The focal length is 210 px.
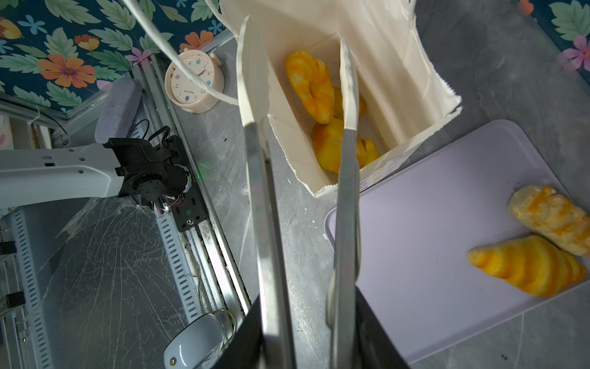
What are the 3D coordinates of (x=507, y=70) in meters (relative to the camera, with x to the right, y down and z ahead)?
(0.370, -0.189, 0.386)

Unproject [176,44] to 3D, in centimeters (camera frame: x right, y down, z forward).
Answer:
(-34.0, -32.1, 53.0)

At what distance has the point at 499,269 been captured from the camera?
0.321 metres

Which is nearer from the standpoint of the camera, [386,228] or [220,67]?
[386,228]

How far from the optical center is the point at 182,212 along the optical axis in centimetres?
44.7

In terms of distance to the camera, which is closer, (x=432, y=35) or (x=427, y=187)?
(x=427, y=187)

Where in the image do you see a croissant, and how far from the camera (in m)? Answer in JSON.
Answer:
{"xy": [530, 268], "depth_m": 0.305}

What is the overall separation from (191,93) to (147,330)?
1.583 feet

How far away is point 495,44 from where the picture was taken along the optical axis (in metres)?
0.395

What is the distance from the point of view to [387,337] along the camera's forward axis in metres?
0.062

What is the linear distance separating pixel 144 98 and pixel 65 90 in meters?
0.188

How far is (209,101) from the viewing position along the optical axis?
1.507 feet

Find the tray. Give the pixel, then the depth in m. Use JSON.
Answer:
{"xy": [431, 239], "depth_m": 0.370}

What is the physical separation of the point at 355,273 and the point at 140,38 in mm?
673

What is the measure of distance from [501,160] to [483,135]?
51mm

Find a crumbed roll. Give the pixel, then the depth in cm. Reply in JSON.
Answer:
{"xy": [552, 217], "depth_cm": 30.9}

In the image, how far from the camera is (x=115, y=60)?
1.635 ft

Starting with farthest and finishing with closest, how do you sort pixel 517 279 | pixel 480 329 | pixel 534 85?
pixel 534 85 → pixel 480 329 → pixel 517 279

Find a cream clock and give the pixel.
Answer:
(192, 87)

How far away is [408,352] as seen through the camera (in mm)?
354

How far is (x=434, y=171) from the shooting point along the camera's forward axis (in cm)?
38.2
